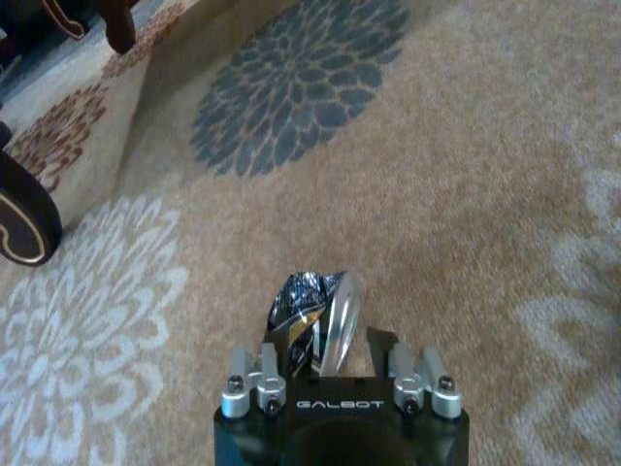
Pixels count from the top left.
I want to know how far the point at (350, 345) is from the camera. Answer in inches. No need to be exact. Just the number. 9
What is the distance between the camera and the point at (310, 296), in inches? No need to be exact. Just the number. 9
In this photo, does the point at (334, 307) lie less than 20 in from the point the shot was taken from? yes
